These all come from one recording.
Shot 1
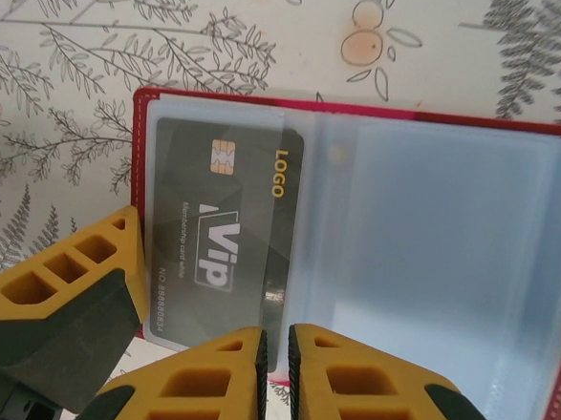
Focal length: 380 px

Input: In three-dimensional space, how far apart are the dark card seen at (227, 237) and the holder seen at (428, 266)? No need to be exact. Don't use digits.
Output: three inches
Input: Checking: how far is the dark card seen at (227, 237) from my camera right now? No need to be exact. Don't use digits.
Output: five inches
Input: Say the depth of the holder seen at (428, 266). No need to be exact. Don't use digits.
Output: five inches
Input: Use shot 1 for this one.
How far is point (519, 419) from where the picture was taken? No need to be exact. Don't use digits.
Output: five inches
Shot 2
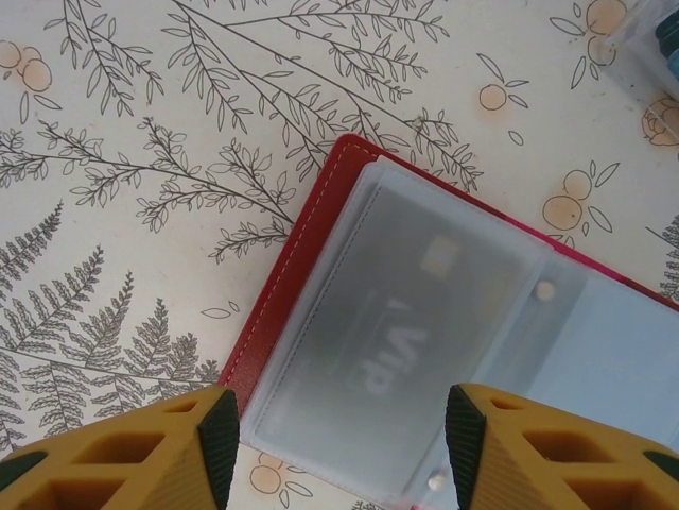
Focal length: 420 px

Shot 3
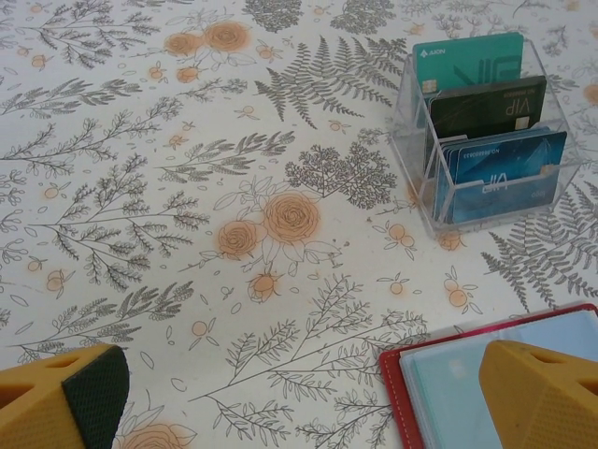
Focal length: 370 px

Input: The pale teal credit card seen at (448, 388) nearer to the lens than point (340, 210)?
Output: yes
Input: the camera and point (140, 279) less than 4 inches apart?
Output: no
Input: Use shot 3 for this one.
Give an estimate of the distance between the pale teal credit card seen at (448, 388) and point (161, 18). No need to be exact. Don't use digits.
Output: fifteen inches
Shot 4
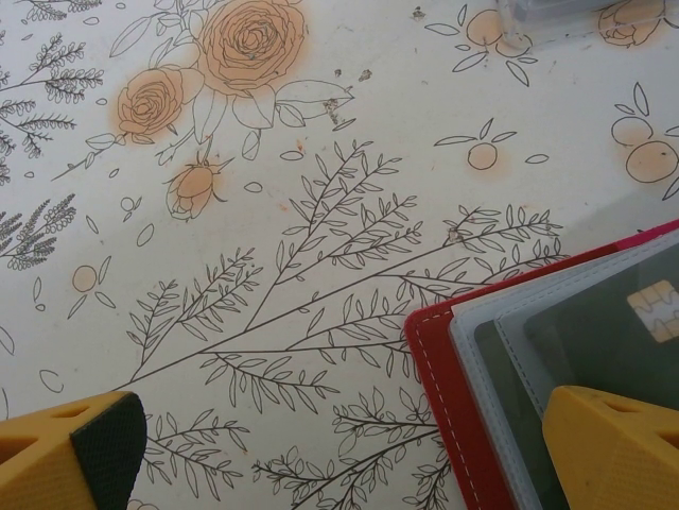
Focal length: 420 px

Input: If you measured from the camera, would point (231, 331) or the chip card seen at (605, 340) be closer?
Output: the chip card seen at (605, 340)
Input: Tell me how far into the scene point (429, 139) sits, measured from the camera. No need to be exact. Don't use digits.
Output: five inches
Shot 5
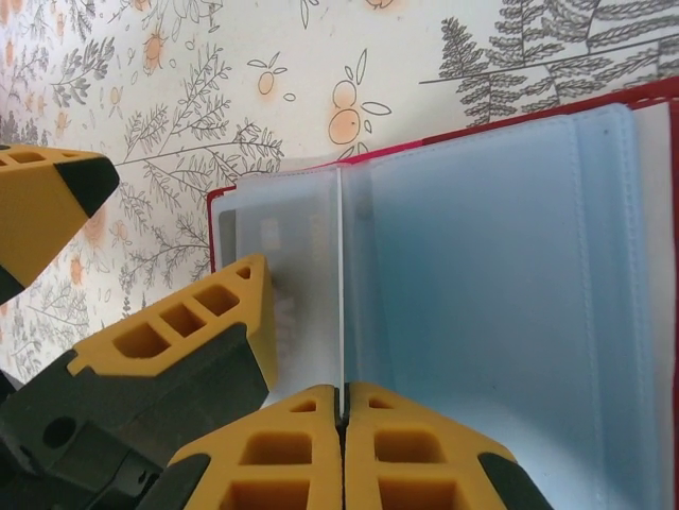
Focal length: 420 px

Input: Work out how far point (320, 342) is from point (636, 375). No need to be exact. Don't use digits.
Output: three inches
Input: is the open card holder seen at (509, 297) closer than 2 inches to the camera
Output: no
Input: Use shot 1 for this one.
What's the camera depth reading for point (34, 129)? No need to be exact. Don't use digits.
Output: seven inches
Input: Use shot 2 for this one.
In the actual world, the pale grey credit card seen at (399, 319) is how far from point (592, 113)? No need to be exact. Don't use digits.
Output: four inches
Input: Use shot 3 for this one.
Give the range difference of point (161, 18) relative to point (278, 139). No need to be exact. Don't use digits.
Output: two inches
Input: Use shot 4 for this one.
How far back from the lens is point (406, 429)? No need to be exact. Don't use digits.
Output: four inches
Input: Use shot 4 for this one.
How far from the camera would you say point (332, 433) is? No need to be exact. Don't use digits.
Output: four inches
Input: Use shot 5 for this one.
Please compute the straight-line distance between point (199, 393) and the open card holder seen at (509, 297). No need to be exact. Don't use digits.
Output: three inches
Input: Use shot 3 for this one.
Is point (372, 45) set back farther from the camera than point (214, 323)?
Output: yes
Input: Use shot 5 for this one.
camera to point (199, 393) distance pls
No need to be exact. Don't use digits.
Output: four inches
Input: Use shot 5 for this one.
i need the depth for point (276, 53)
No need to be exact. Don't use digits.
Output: six inches
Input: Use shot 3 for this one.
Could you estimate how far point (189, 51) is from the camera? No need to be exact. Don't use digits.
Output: thirteen inches
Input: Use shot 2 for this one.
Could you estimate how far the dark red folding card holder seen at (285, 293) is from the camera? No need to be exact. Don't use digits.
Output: five inches
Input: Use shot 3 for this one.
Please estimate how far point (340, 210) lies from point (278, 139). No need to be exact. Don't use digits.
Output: three inches
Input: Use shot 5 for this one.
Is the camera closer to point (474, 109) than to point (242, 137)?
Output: yes
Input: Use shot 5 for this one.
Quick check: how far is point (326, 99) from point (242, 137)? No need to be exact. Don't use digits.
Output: two inches
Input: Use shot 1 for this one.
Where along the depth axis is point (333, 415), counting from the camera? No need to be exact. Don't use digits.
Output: two inches
